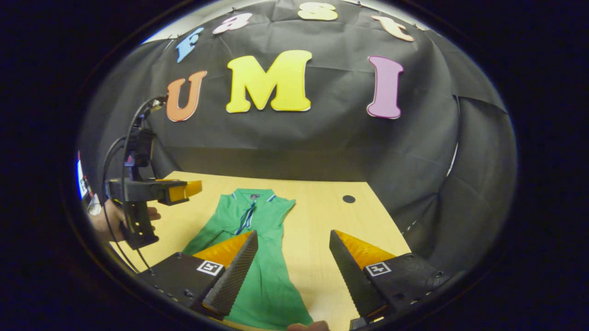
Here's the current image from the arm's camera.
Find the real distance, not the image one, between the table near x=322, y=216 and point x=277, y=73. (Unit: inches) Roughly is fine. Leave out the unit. 24
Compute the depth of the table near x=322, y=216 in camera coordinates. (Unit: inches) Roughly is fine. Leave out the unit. 19
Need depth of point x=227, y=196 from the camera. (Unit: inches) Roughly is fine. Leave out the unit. 21
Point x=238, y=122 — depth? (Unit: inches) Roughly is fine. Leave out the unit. 21
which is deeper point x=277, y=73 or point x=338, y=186 point x=338, y=186
